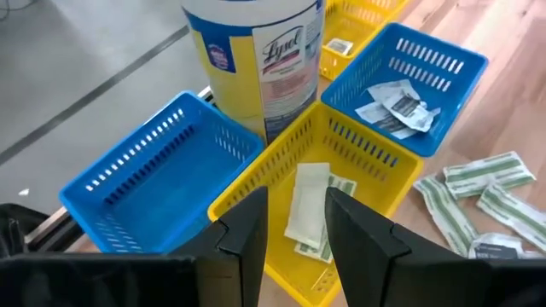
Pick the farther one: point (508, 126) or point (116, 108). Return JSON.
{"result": "point (116, 108)"}
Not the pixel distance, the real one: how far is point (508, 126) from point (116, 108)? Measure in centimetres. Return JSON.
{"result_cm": 173.1}
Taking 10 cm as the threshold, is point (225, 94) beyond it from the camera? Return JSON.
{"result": true}
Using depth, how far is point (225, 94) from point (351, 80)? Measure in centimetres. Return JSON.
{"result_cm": 14.7}
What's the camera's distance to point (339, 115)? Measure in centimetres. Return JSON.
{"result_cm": 26.2}
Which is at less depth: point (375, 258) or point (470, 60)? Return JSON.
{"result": "point (375, 258)"}
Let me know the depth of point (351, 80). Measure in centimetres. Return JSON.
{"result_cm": 30.5}
